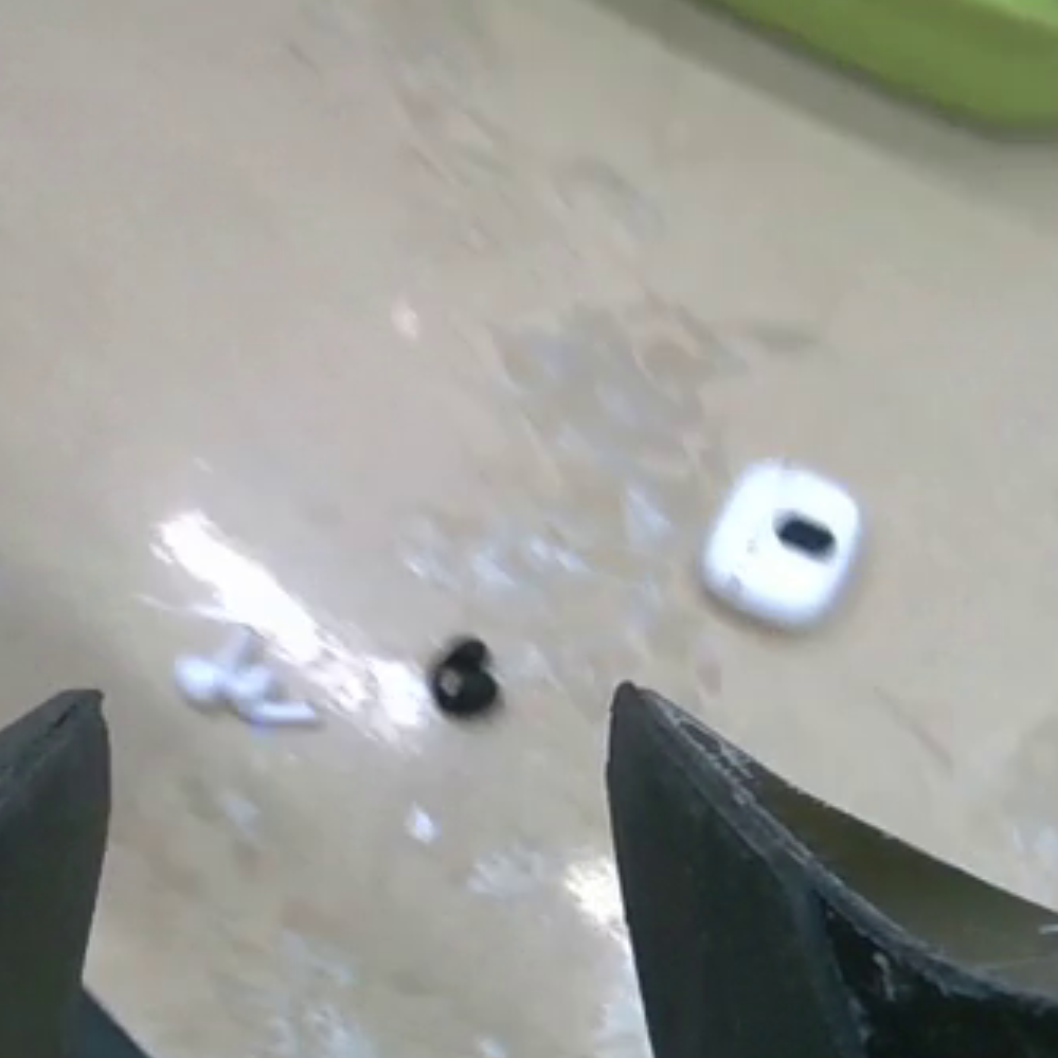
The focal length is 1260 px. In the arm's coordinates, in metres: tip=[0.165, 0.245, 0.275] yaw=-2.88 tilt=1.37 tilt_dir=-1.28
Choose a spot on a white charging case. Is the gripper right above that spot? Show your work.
White charging case: pixel (789, 532)
Where the gripper would land: (467, 1023)
Offset right in the picture ≈ 0.110 m
Offset up in the picture ≈ 0.143 m
Picture right, in the arm's axes = (cos(yaw), sin(yaw)) = (cos(-2.88), sin(-2.88)) = (-0.966, -0.259)
Picture up, in the arm's axes = (-sin(yaw), cos(yaw)) = (0.259, -0.966)
Move = offset right × picture right + offset up × picture up = 0.110 × (-0.966, -0.259) + 0.143 × (0.259, -0.966) = (-0.069, -0.167) m
Goal = tip + move = (0.165, 0.245) + (-0.069, -0.167) = (0.096, 0.078) m
Length of the move = √((-0.069)² + (-0.167)²) = 0.181 m
Lined up (within 0.02 m)? 0.181 ≥ 0.02, so no
